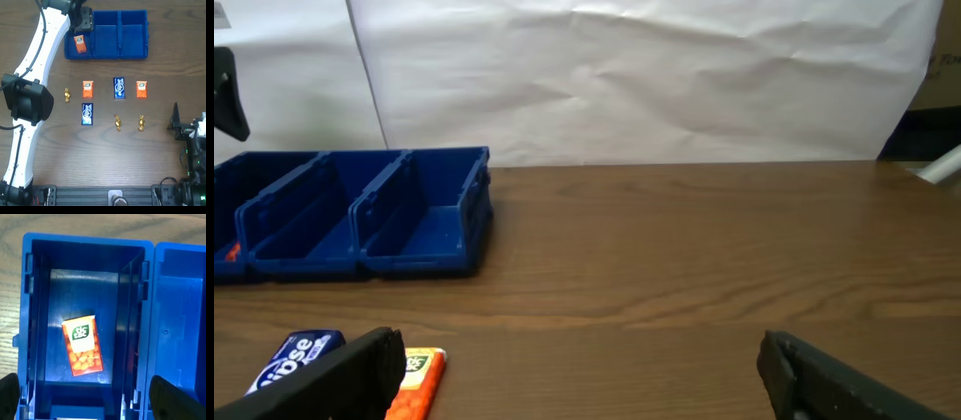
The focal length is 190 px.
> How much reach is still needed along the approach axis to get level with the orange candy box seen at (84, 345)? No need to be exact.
about 9 cm
